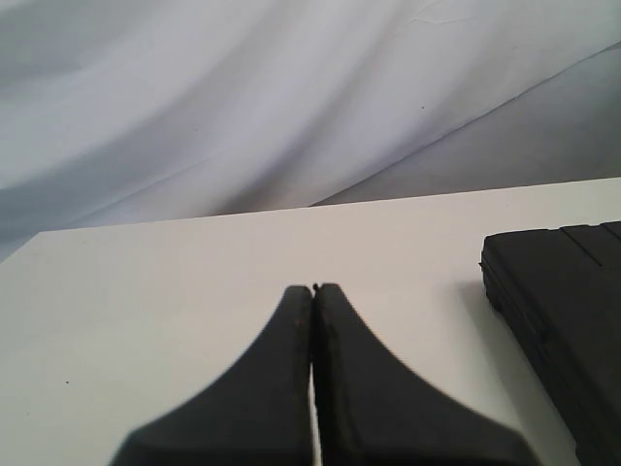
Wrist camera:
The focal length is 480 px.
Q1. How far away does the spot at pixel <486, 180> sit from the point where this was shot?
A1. 98.4 cm

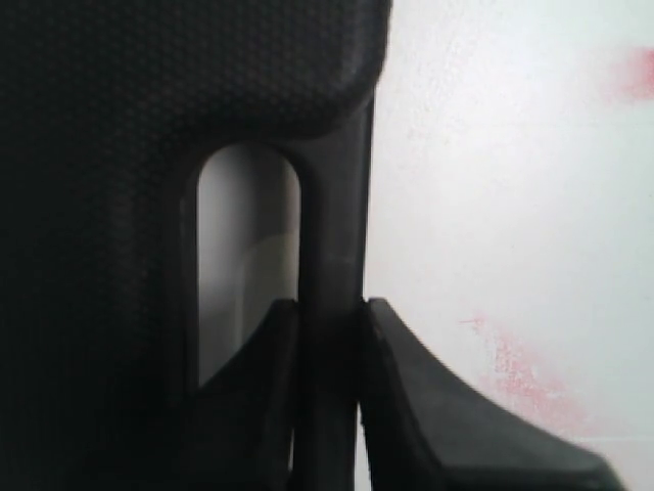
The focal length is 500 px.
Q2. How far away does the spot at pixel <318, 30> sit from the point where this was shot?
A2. 8.2 cm

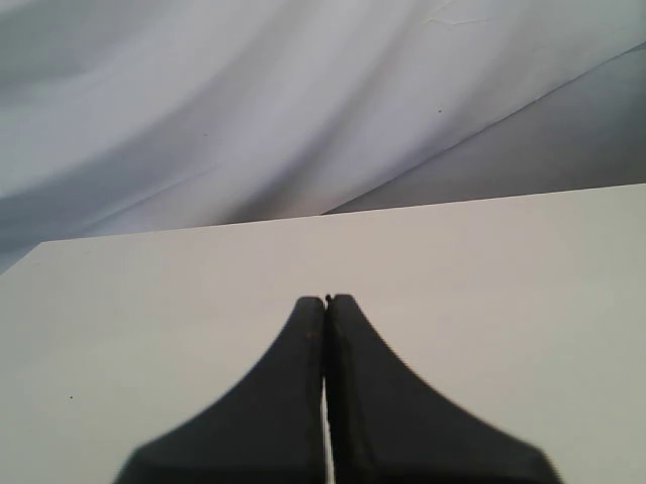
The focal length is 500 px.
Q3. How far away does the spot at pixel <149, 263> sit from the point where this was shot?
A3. 64.0 cm

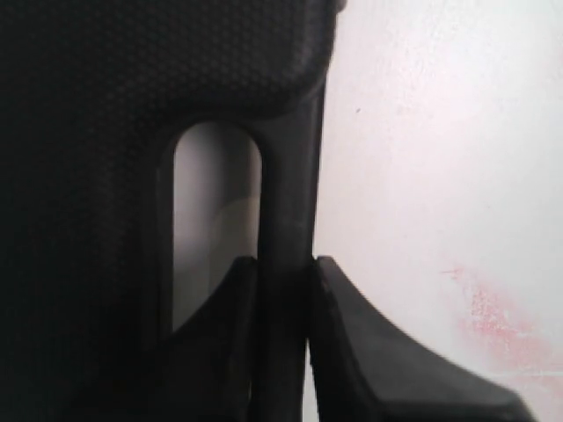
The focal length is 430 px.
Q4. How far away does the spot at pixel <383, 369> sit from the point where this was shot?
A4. 6.4 cm

